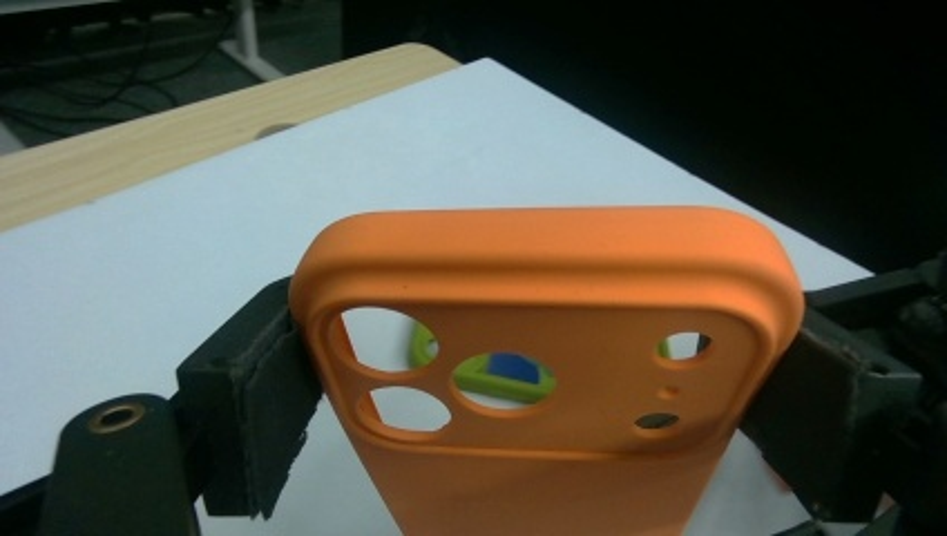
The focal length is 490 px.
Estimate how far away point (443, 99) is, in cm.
44.8
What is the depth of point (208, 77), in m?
1.60
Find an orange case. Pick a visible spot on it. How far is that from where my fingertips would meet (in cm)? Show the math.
Where the fingertips would meet: pixel (514, 300), depth: about 11.4 cm
Orange case: pixel (563, 284), depth: about 6.1 cm
Forward = object depth - fingertip depth = 6.1 - 11.4 = -5.3 cm
Right of the fingertips: about 0.2 cm
Down from the fingertips: about -0.5 cm
Total distance = sqrt(forward^2 + right^2 + down^2) = sqrt((-5.3)^2 + 0.2^2 + (-0.5)^2) = 5.3 cm
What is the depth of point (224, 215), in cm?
30.2
